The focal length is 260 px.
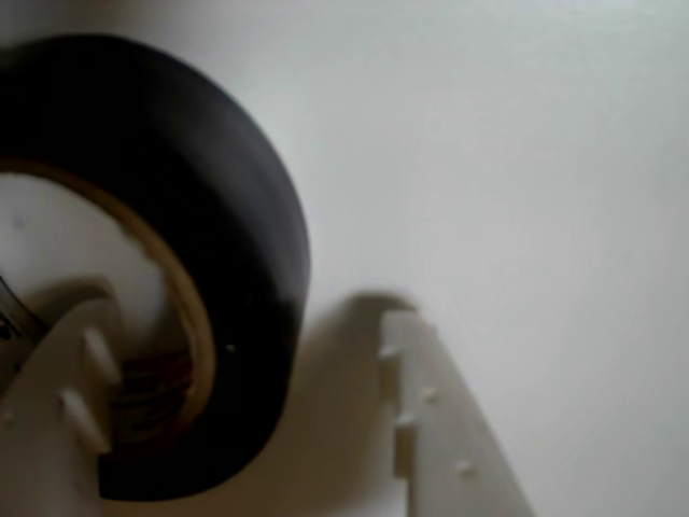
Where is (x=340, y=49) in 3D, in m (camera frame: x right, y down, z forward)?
(0.001, -0.065, 0.082)

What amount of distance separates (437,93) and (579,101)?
4.9 cm

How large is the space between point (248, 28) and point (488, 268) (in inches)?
4.53

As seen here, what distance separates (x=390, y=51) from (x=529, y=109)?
0.164 ft

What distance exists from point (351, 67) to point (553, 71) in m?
0.066

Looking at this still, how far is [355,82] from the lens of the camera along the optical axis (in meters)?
0.085

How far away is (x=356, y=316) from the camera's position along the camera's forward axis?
0.105 m

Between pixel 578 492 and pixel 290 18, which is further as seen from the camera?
pixel 578 492

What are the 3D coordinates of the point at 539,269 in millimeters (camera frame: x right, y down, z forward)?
(78, 4, 102)

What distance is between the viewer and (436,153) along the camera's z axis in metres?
0.091

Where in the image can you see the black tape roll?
(231, 270)

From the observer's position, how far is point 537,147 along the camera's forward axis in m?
0.091

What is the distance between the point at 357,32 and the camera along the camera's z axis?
81 millimetres

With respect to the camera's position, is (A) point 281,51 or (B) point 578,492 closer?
(A) point 281,51

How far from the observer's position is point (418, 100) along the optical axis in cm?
8.7

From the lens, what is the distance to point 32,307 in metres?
0.101

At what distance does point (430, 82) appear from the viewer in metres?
0.085
